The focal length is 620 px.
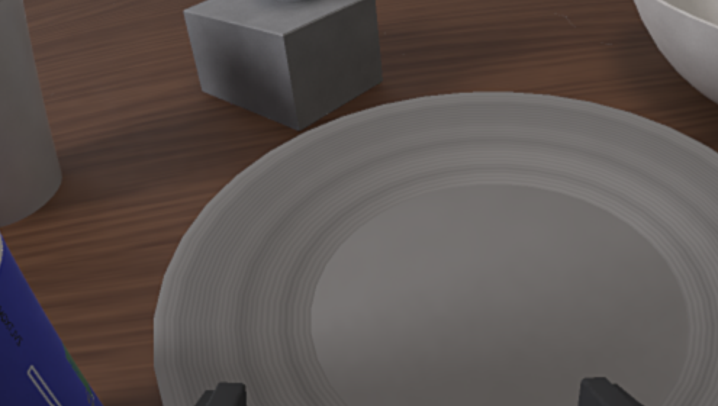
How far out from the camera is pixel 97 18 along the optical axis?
0.538 m

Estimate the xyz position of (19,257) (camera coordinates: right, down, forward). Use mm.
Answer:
(-159, 26, 261)

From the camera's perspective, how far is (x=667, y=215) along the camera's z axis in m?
0.228

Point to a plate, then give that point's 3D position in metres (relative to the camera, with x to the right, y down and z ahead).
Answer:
(488, 312), at (0.044, 0.037, 0.207)

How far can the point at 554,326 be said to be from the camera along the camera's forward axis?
0.649 ft

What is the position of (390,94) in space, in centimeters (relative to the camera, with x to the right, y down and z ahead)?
(1.8, -6.1, 34.6)

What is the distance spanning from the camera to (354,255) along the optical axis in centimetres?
23.7

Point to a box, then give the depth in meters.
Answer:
(286, 51), 0.294 meters

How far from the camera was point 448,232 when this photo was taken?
242 mm

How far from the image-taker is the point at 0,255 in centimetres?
12.4

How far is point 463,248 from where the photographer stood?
0.233 metres

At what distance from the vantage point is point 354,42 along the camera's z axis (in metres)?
0.328

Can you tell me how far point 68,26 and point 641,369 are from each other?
554 millimetres
